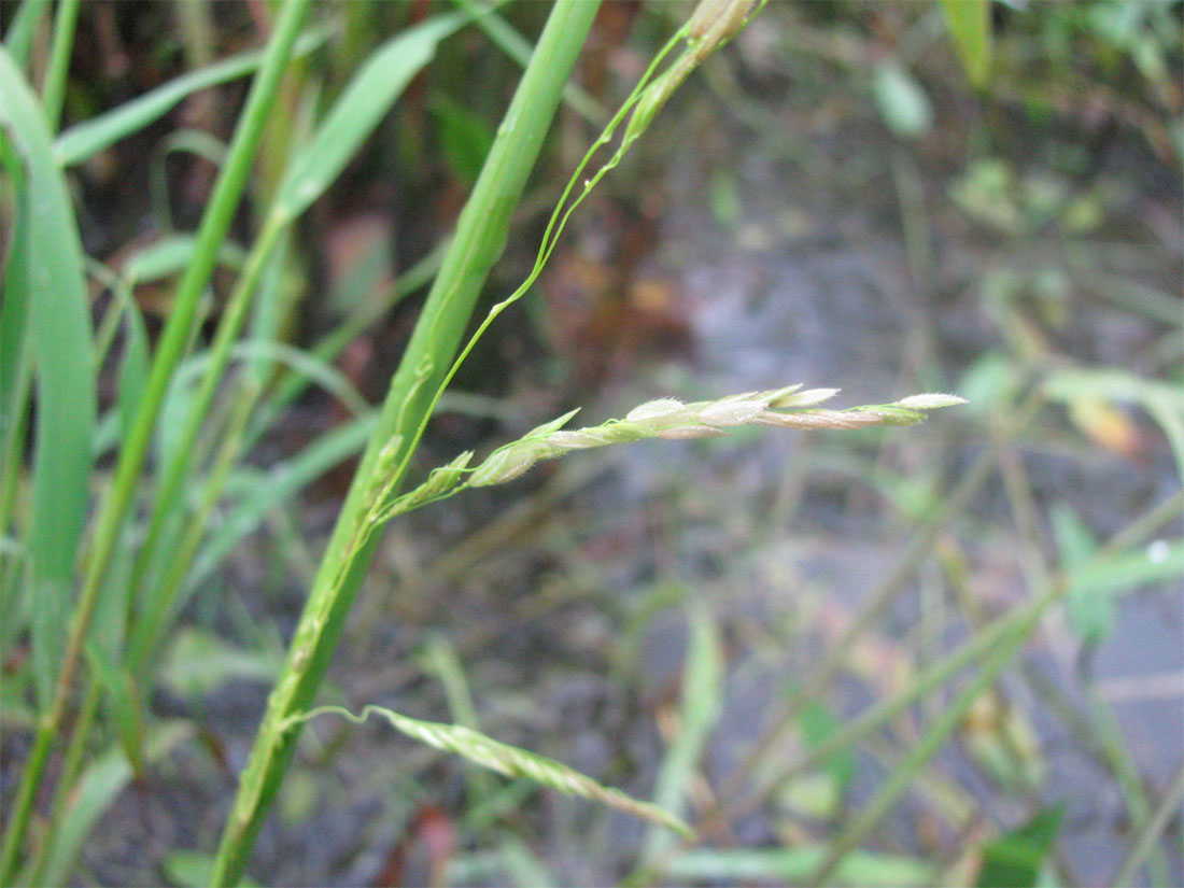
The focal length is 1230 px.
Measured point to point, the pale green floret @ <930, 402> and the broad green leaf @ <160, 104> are 116 mm apart.
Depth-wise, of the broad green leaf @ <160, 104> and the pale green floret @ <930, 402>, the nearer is the pale green floret.
